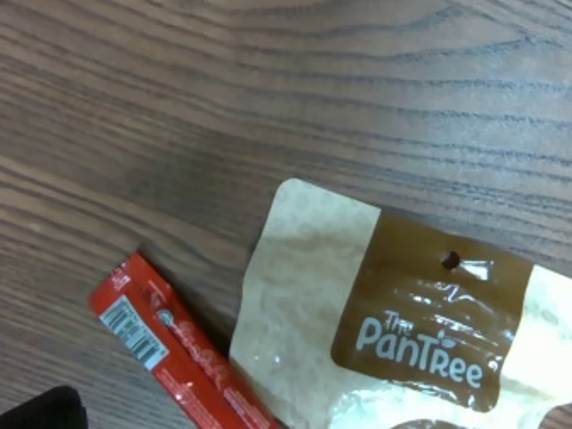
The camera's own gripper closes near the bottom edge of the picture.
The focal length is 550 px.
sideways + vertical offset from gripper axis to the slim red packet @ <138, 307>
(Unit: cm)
left 9.7, then down 6.2

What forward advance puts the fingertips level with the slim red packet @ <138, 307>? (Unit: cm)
12.2

